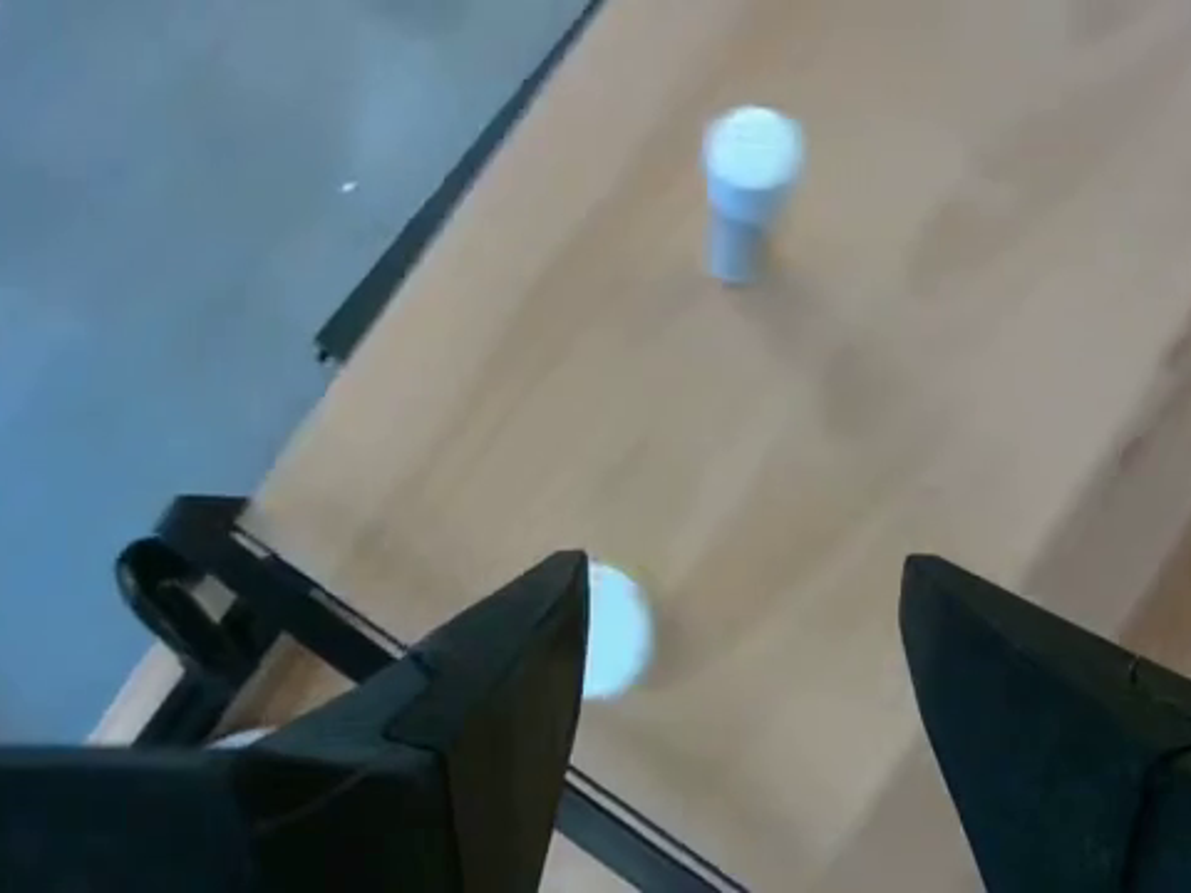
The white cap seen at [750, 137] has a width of 2.0cm.
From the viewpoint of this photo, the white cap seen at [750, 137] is 16.2cm away.
